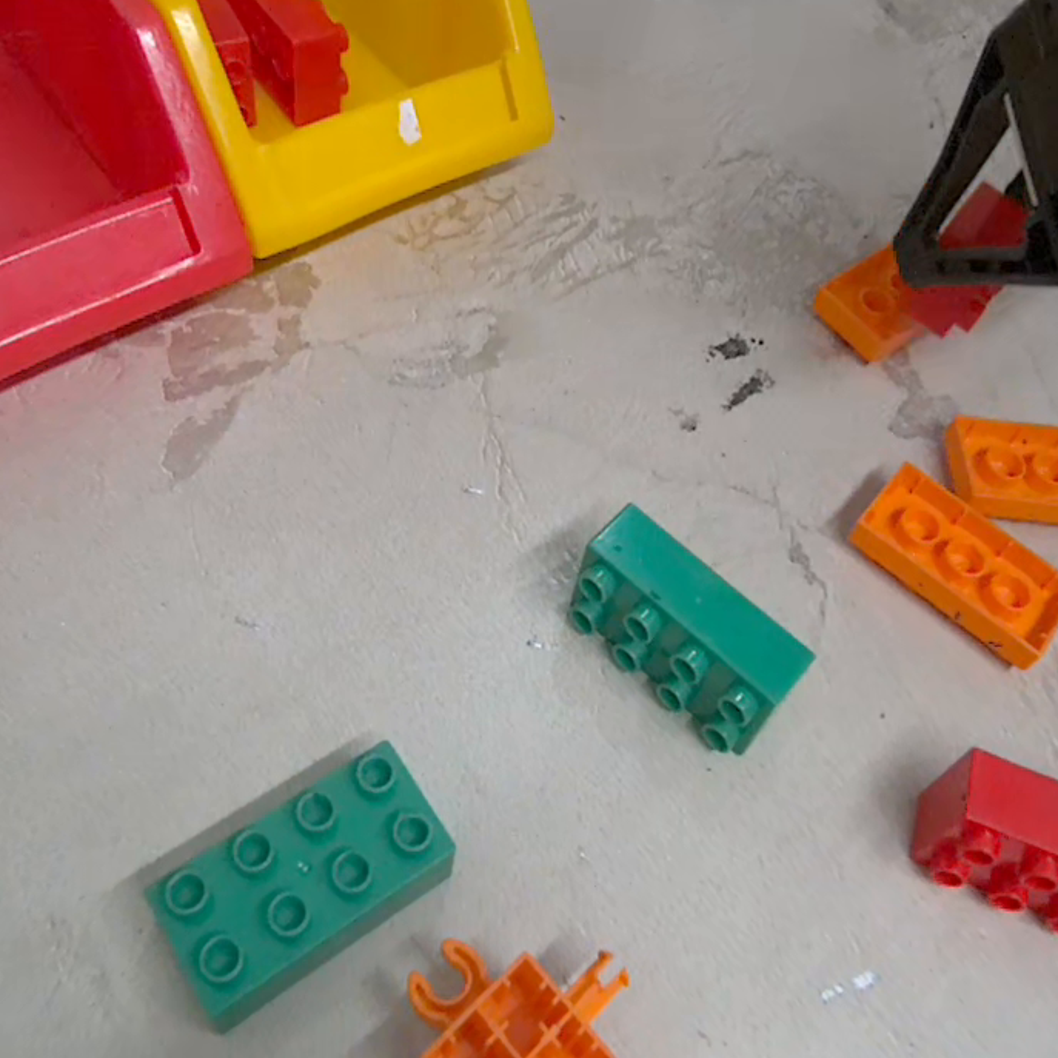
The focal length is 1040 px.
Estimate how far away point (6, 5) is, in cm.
35.8
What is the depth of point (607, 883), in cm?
26.5
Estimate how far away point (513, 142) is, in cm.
35.8
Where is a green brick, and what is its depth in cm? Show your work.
Pixel: (679, 629)
Opposite edges: (585, 554), (774, 710)
Size in the image = √((774 - 585)² + (710 - 554)²) = 245 px
Physical size ≈ 6.3 cm
Distance from the camera = focal length · physical size / size in the image = 1040 · 6.3 / 245 = 26.7 cm
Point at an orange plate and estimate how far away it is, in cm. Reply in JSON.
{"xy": [1029, 475], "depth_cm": 34.2}
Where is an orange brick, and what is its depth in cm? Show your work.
Pixel: (917, 533)
Opposite edges: (875, 499), (1054, 633)
Size in the image = √((1054 - 875)² + (633 - 499)²) = 224 px
Physical size ≈ 6.5 cm
Distance from the camera = focal length · physical size / size in the image = 1040 · 6.5 / 224 = 30.2 cm
